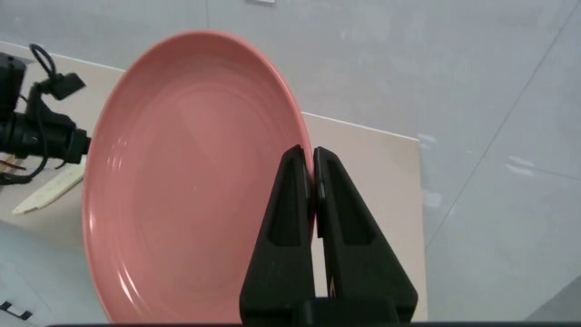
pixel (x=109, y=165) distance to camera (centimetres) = 19
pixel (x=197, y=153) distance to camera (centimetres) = 17
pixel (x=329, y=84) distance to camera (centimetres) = 81
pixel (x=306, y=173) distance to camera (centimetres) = 11
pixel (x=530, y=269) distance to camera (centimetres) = 95
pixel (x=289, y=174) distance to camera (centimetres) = 11
